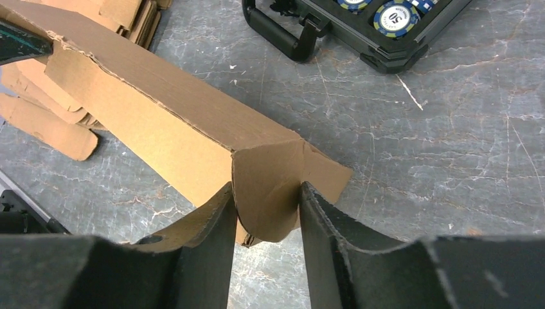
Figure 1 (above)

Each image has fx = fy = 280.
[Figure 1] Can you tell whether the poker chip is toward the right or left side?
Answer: Right.
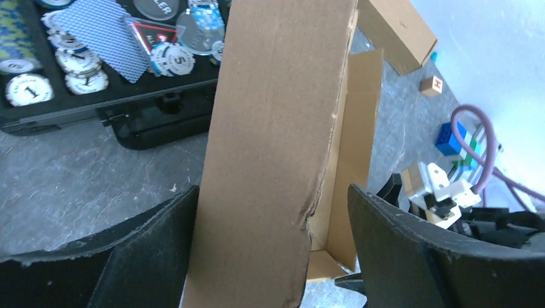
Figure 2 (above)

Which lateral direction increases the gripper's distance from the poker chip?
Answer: Right.
